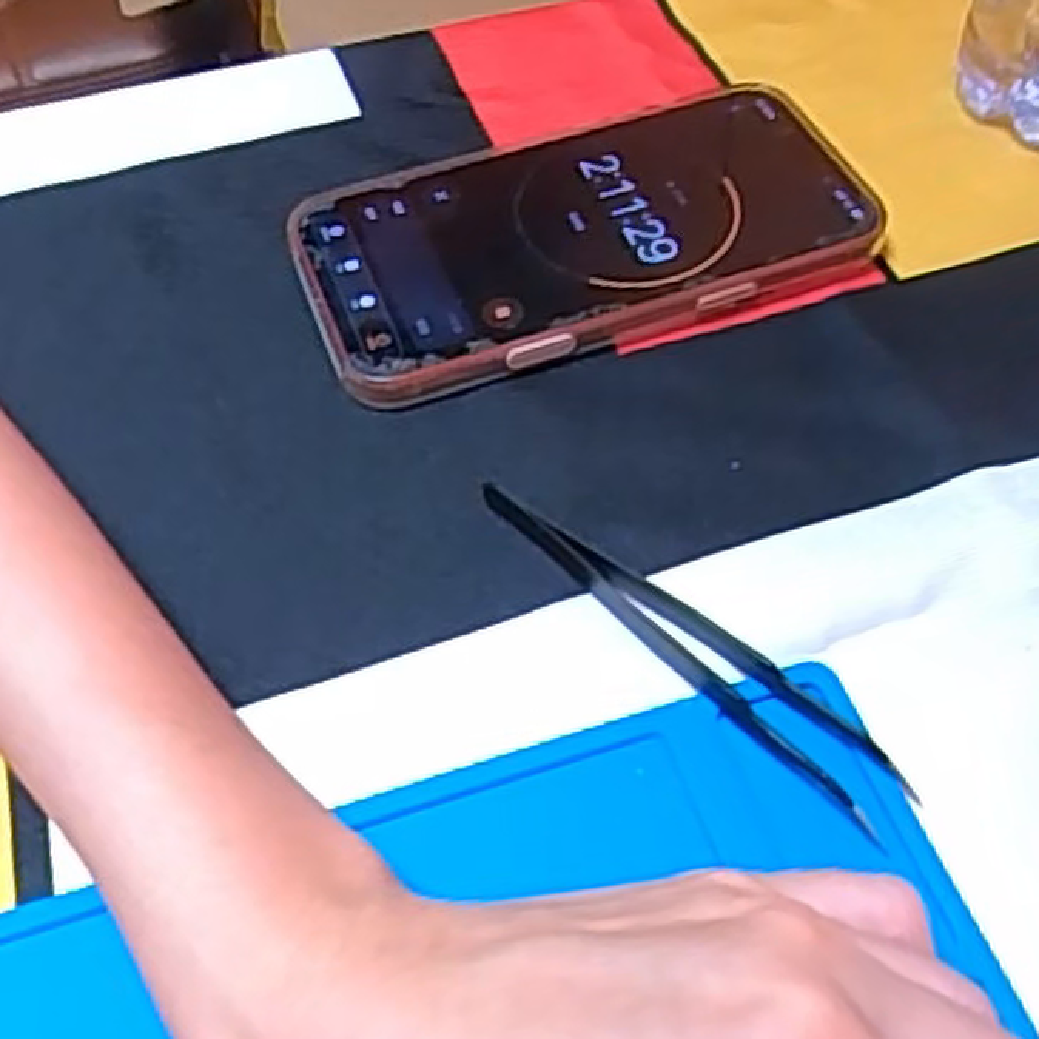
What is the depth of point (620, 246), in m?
0.361
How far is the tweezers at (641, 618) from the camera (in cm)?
28.2
